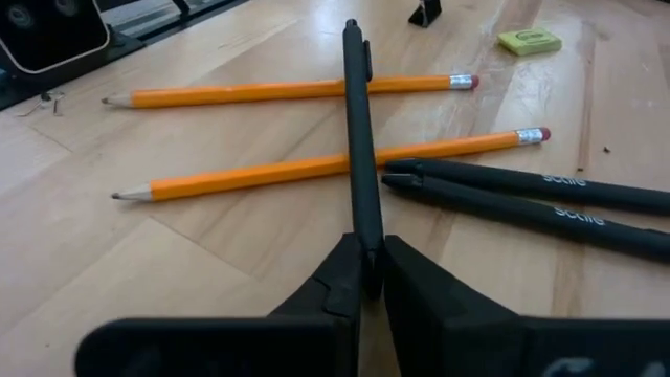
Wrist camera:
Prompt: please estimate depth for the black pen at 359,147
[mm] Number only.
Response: 130

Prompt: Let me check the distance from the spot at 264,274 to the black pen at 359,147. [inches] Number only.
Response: 2.3

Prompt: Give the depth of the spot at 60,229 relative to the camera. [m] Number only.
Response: 0.109

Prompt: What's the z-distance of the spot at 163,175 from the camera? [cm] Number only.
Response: 12.8

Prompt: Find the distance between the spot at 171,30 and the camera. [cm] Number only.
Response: 20.1

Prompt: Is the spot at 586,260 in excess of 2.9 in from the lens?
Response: Yes

